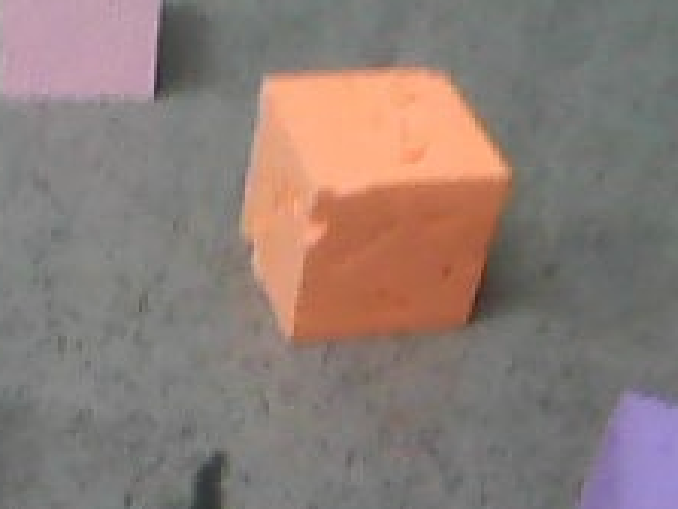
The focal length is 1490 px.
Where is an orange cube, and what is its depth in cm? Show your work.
Pixel: (379, 183)
Edges: (369, 72), (384, 332)
Apparent size = sqrt((384 - 369)**2 + (332 - 72)**2) = 260 px
Real size ~ 8.1 cm
Depth = focal length * real size / apparent size = 1490 * 8.1 / 260 = 46.4 cm
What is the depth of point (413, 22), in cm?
62.4
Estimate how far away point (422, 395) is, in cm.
44.5
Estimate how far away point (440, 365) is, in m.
0.46
